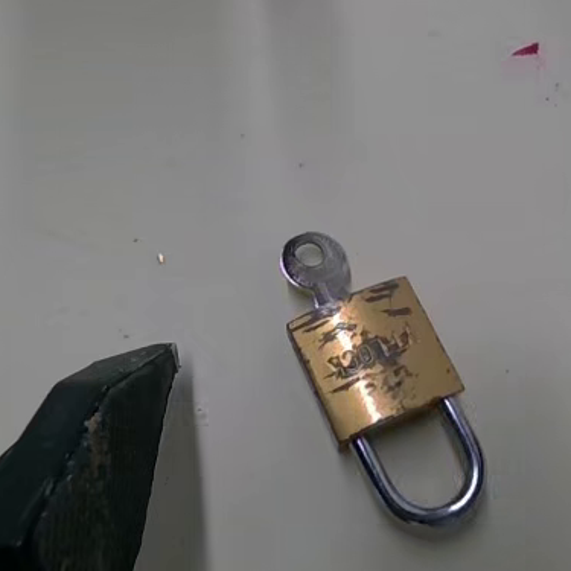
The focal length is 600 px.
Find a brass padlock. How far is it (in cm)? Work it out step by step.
Position in the image: (372, 357)
Edge pixels: (316, 233), (451, 523)
Apparent span = √((451 - 316)² + (523 - 233)²) = 320 px
Physical span ≈ 5.7 cm
Distance from the camera = focal length · physical span / apparent span = 600 · 5.7 / 320 = 10.7 cm
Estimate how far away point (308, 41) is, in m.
0.144
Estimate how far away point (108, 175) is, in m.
0.127
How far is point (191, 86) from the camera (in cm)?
13.8
